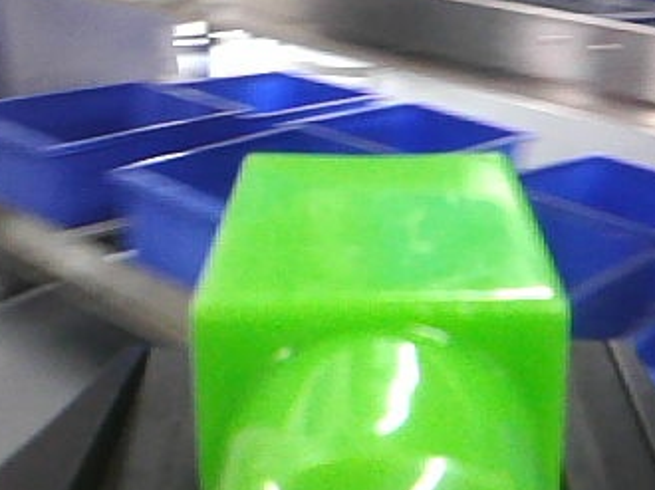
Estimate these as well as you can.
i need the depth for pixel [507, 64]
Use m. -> 1.032 m.
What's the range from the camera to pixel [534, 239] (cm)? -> 10.2 cm.
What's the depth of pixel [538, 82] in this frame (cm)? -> 99.9 cm.
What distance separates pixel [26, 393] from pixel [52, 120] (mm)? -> 540 mm.
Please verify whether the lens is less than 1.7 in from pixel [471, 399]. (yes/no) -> No.
